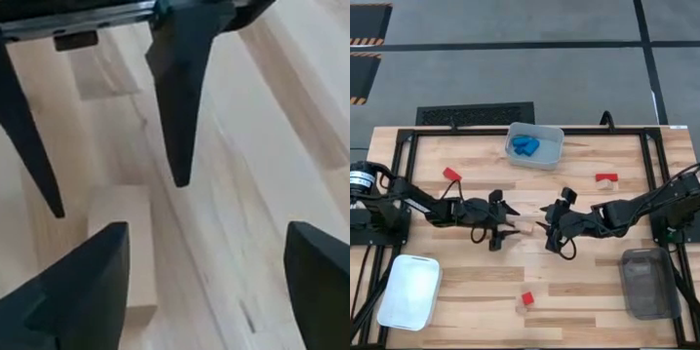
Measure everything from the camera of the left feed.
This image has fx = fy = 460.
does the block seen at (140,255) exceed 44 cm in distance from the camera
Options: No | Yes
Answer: No
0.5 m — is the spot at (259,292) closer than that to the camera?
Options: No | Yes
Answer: Yes
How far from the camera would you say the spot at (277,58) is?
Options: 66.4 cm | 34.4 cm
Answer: 34.4 cm
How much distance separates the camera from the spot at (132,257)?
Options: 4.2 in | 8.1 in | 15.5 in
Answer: 8.1 in
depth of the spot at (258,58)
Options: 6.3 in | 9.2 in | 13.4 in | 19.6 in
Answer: 13.4 in
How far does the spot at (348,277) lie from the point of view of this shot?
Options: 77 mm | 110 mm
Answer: 77 mm
